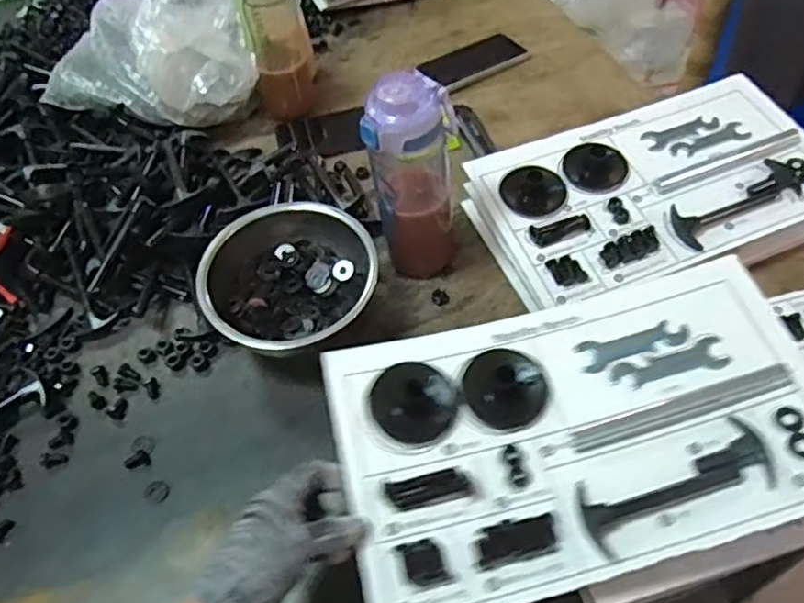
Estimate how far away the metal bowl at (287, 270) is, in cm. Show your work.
Edges: (194, 279), (378, 279)
Physical span: about 18.8 cm
Span in the image = 378 - 194 = 184 px
Focal length: about 640 px
Distance = focal length * physical span / span in the image = 640 * 18.8 / 184 = 65.4 cm
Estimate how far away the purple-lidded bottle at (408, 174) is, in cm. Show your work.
Edges: (412, 69), (412, 279)
Physical span: about 20.5 cm
Span in the image = 279 - 69 = 210 px
Distance = focal length * physical span / span in the image = 640 * 20.5 / 210 = 62.5 cm
